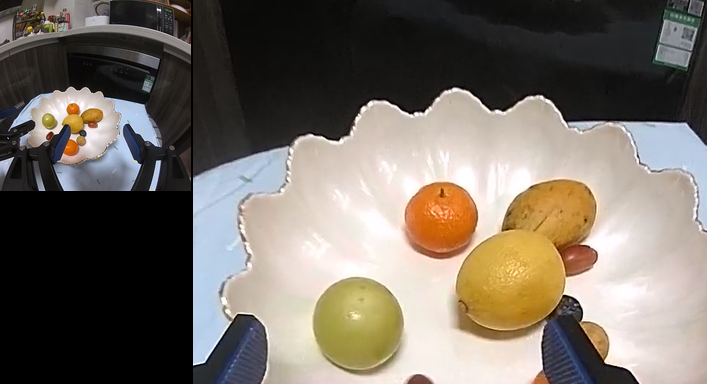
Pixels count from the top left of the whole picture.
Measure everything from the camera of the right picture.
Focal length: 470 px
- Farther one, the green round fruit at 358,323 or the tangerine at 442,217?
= tangerine
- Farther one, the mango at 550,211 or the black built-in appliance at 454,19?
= black built-in appliance
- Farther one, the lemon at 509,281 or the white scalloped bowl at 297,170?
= white scalloped bowl
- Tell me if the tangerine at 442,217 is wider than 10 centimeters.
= no
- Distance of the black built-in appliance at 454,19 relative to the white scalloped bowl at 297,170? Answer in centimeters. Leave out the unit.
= 30.2
